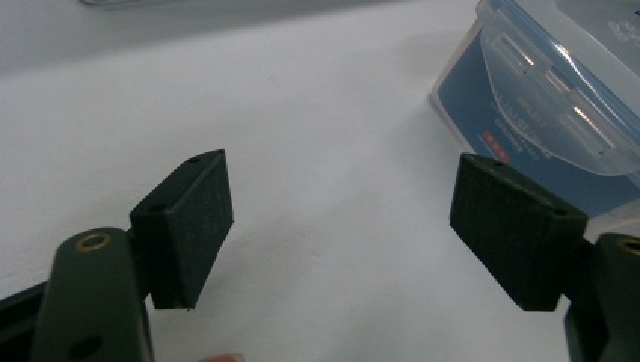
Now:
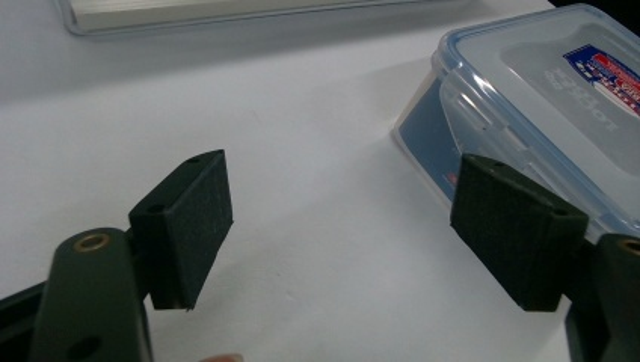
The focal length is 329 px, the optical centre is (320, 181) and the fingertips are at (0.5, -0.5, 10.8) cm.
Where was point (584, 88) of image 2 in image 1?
out of view
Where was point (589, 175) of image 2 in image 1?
out of view
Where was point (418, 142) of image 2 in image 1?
[456, 101]
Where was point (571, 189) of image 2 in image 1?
[621, 134]
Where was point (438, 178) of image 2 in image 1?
[473, 139]
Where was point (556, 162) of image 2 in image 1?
[607, 102]
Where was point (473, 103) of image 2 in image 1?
[515, 43]
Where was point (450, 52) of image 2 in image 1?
out of view
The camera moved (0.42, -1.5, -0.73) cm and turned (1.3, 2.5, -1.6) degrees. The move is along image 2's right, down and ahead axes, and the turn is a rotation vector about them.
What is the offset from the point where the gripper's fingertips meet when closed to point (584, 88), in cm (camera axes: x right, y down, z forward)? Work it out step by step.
Match in image 1: out of view, so can't triangulate
Estimated depth ≈ 16.5 cm
Right of the camera ≈ 13.4 cm
Down from the camera ≈ -4.7 cm
From the fingertips = (right, down, depth) - fingertips = (13.4, -4.7, 16.5) - (0.5, -0.5, 10.8) = (12.9, -4.2, 5.7) cm
Between the fingers? no
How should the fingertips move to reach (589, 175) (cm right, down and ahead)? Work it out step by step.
Match in image 1: out of view, so can't triangulate
Estimated depth ≈ 13.0 cm
Right of the camera ≈ 10.8 cm
Down from the camera ≈ -0.2 cm
From the fingertips = (right, down, depth) - fingertips = (10.8, -0.2, 13.0) - (0.5, -0.5, 10.8) = (10.3, 0.3, 2.2) cm
Between the fingers? no
